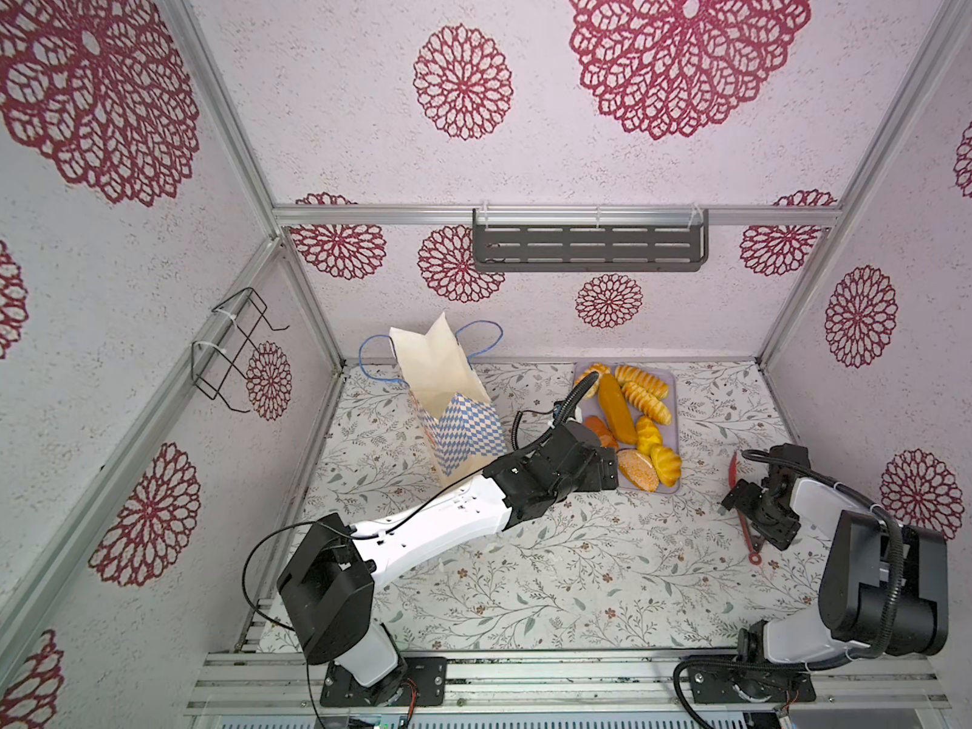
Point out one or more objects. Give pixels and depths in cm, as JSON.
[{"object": "yellow bread roll", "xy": [667, 466], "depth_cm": 96.6}, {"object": "twisted bread", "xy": [654, 407], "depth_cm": 106.4}, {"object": "yellow corn bread", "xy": [647, 437], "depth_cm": 103.5}]
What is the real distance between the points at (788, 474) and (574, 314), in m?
0.660
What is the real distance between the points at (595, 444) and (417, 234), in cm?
67.4
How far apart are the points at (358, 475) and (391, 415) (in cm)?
17.4
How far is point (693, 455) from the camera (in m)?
1.049
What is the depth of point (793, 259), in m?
1.059
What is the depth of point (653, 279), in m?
1.105
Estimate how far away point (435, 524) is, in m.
0.493
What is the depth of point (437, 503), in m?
0.516
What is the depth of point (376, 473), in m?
1.018
